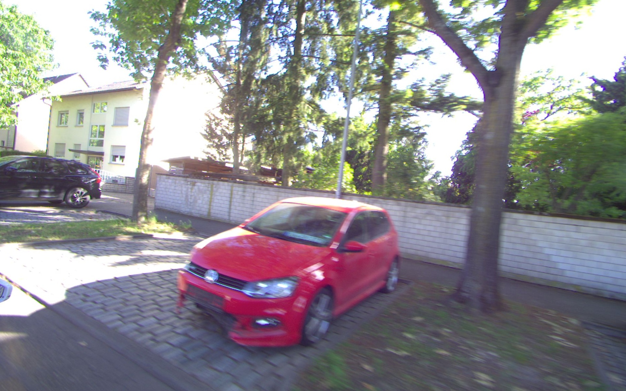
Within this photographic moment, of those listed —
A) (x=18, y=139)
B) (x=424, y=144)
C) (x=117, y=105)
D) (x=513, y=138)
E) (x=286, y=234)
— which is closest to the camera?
(x=286, y=234)

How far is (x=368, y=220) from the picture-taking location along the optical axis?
4.60 m

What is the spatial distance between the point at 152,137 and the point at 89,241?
320 centimetres

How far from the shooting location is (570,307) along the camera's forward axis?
5250 millimetres

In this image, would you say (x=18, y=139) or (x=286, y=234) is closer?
(x=286, y=234)

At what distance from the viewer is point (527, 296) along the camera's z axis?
18.8 ft

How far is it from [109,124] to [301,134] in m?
21.9

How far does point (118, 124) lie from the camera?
2435cm

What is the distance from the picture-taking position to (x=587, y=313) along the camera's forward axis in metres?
5.07

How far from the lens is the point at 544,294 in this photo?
5974 mm

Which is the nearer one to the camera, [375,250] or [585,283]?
[375,250]

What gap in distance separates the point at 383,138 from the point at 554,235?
14.8ft

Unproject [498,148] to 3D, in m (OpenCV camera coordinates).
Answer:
(2.41, -0.70, 4.22)

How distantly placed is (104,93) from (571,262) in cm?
2919

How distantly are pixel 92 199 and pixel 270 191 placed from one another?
7079mm

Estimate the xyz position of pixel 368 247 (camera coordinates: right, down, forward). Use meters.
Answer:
(0.73, 0.56, 4.33)

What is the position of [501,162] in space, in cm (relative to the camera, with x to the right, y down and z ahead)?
(246, -53, 422)

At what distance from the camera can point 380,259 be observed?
15.4 feet

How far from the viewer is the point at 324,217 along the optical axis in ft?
14.9

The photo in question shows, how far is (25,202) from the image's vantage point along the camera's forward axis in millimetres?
10027

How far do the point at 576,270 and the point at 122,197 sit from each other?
20232mm

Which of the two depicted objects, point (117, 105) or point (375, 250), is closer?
point (375, 250)

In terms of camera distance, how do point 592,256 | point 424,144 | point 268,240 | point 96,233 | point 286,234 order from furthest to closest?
point 424,144 > point 96,233 > point 592,256 > point 286,234 > point 268,240
